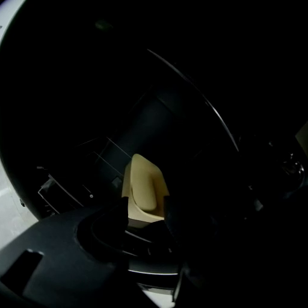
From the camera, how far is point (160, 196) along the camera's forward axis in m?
0.228

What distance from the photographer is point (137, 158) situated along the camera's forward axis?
24.9 cm

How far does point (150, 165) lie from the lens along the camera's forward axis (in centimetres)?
28.2

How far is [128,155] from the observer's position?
34.1cm

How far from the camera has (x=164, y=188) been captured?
0.798 feet

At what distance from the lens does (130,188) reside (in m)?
0.160
